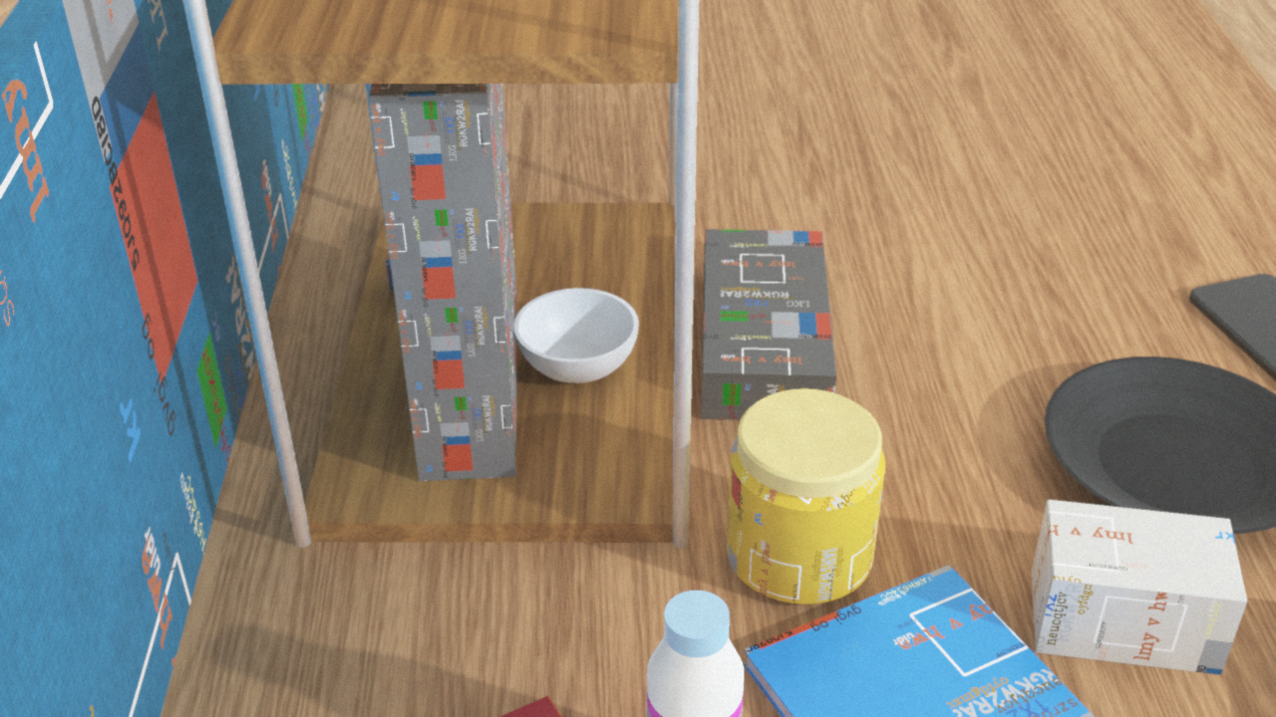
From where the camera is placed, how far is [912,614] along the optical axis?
837mm

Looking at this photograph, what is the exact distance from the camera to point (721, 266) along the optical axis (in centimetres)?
106.6

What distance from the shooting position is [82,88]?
2.316 feet

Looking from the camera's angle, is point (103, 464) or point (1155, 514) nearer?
point (103, 464)

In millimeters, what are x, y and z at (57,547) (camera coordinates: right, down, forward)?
(-258, 84, 655)

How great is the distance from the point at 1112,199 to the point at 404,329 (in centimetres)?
64.7

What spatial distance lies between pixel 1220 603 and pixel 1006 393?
0.849 feet

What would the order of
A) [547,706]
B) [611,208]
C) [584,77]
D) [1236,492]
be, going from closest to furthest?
[584,77], [547,706], [1236,492], [611,208]

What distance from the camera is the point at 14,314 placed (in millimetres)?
615

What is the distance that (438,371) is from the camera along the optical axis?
0.871 metres

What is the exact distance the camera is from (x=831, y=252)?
115.4 centimetres

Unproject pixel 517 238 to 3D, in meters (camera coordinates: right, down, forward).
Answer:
(-0.093, -0.093, 1.143)

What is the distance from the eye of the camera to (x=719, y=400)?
3.224ft

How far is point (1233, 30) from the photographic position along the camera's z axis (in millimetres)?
3427

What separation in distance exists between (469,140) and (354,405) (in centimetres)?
27.0

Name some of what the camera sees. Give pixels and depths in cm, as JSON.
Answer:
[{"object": "box", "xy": [452, 271], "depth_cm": 82.8}]

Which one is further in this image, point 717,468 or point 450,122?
point 717,468

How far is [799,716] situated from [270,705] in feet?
0.941
